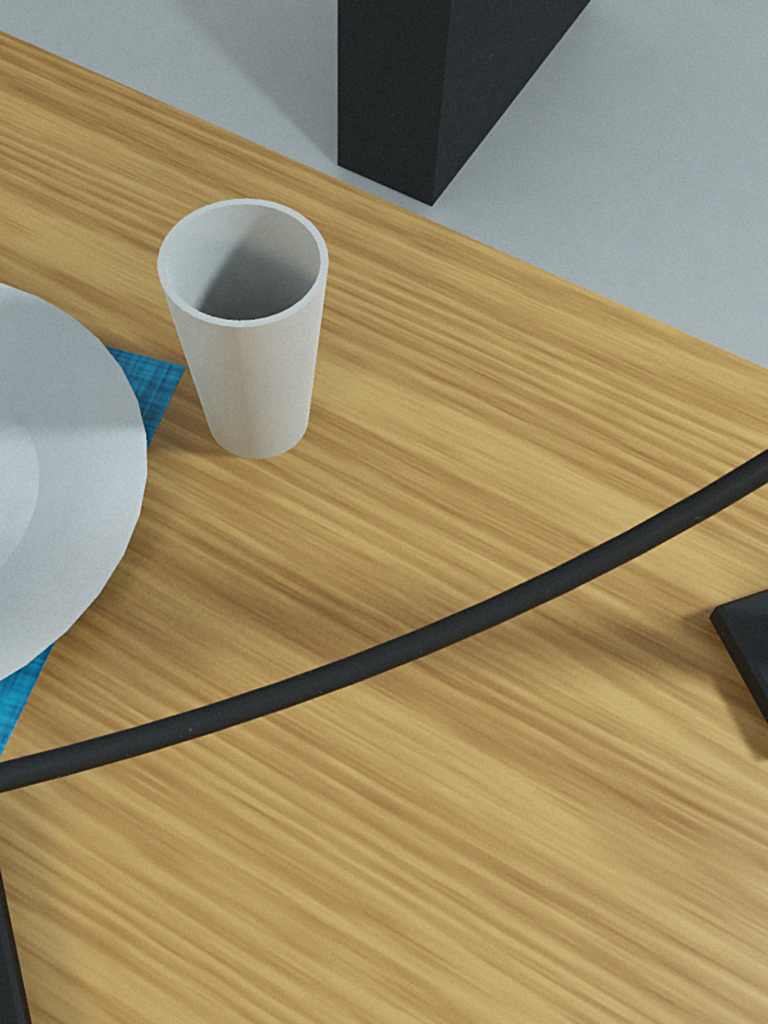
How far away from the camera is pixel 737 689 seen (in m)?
0.49

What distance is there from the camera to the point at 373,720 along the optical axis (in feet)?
1.58

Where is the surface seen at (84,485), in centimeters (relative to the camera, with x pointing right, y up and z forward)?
(-13.0, 1.1, 52.0)

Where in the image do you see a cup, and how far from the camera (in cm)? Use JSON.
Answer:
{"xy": [243, 283], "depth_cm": 51.5}

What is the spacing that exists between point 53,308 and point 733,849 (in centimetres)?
37.9

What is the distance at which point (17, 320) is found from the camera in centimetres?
56.1

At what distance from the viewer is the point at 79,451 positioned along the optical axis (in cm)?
53.0

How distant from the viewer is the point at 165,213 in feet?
2.03

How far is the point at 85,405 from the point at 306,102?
1.36 m

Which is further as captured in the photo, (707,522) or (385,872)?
(707,522)

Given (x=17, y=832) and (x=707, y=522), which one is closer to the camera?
(x=17, y=832)

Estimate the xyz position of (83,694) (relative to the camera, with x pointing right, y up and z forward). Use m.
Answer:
(-0.121, -0.073, 0.484)

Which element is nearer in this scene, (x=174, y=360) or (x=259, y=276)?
(x=259, y=276)

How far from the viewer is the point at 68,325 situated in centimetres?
55.7

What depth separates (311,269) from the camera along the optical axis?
48.7 cm

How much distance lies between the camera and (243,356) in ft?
1.53

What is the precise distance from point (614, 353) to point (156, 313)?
0.733ft

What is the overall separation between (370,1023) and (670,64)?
1734 mm
